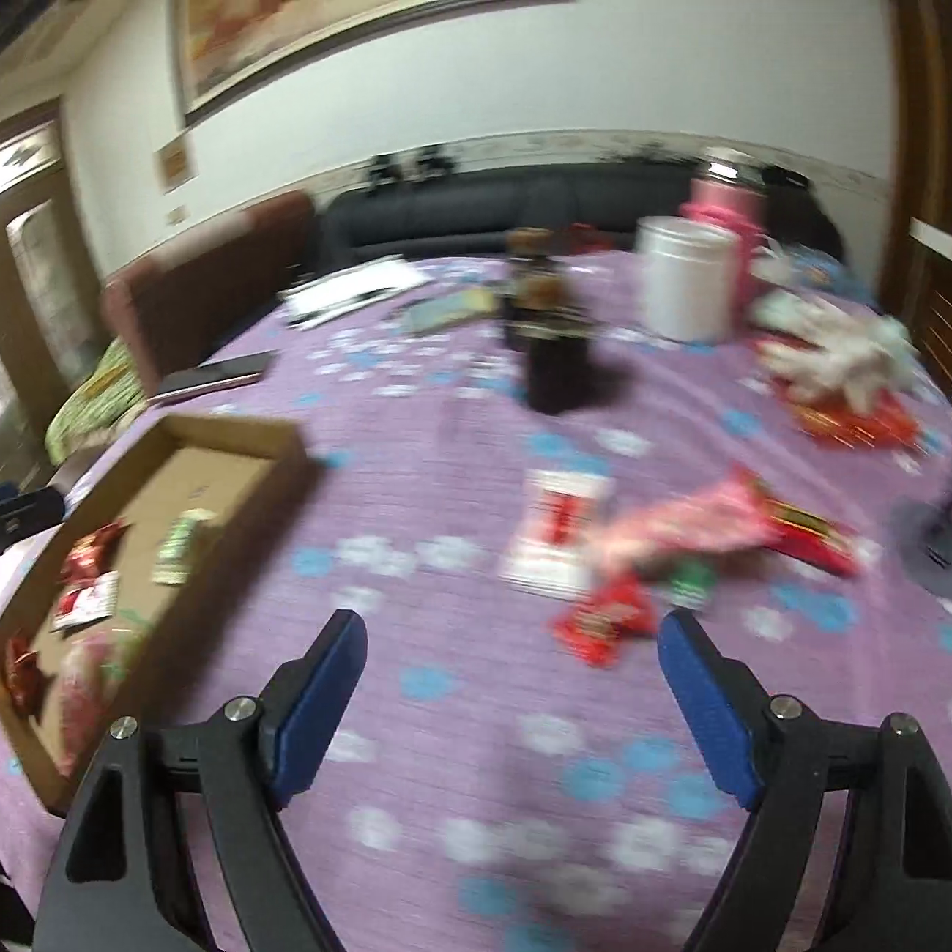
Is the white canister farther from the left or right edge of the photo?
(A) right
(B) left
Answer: (B)
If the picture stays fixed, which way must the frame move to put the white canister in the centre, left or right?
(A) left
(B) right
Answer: (B)
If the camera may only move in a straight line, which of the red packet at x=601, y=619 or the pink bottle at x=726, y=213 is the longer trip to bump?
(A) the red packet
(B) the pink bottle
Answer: (B)
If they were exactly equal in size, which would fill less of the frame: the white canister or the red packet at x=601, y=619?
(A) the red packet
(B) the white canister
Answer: (B)
